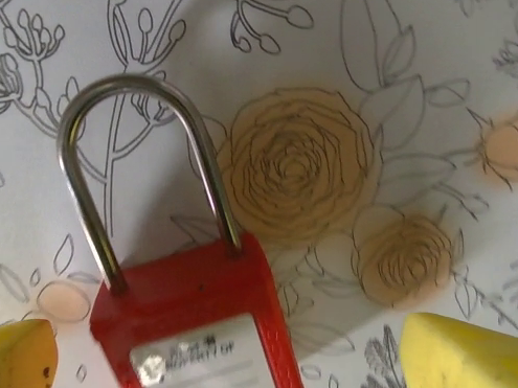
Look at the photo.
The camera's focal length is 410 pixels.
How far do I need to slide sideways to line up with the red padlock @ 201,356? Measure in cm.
0.6 cm to the left

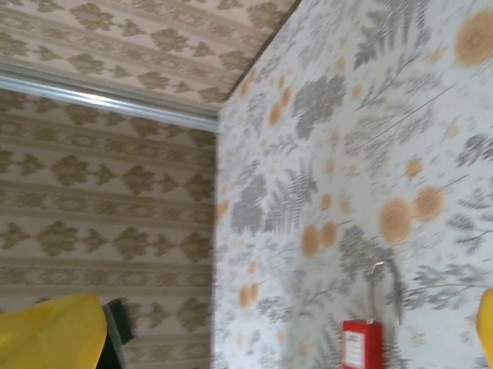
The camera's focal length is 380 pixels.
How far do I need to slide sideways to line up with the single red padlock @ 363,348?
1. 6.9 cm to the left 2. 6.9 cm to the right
2

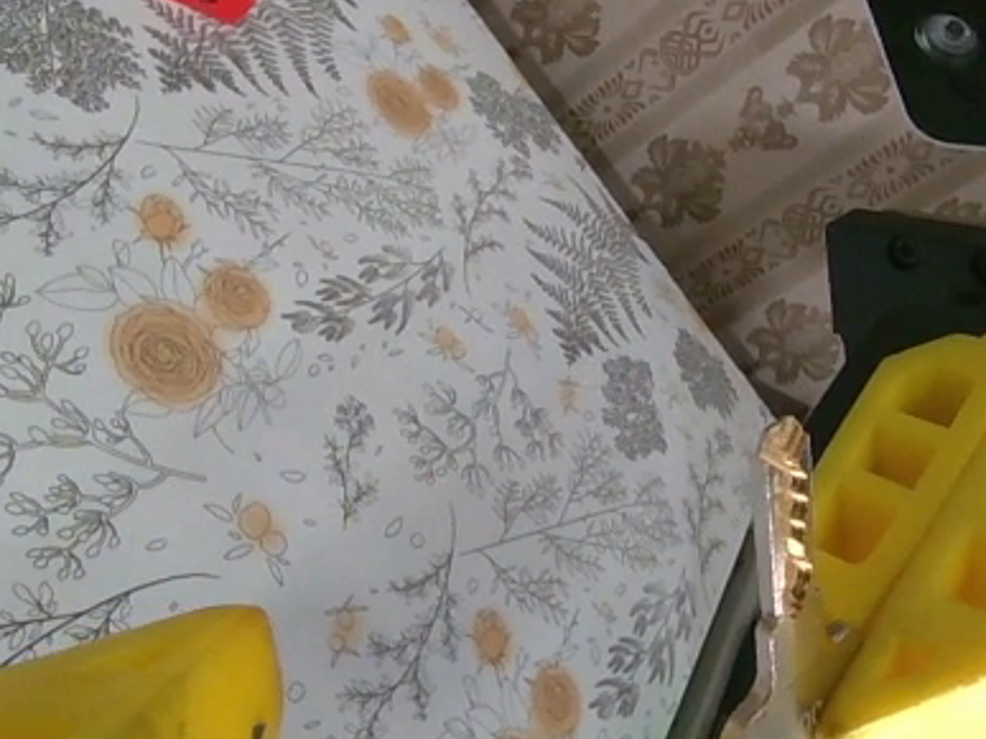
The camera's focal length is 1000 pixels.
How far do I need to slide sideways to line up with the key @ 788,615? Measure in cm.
1.7 cm to the right

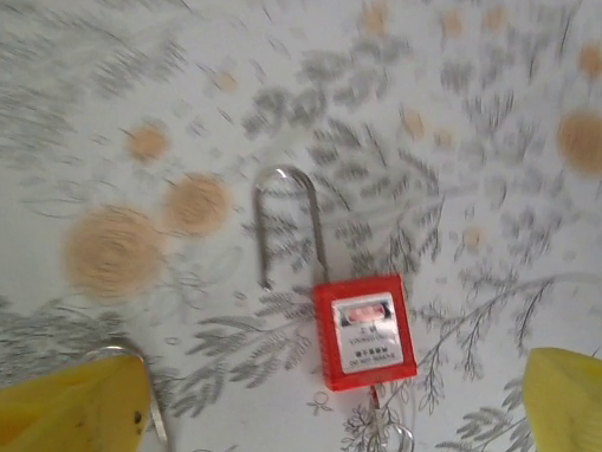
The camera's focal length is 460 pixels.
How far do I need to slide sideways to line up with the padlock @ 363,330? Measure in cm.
1.4 cm to the right

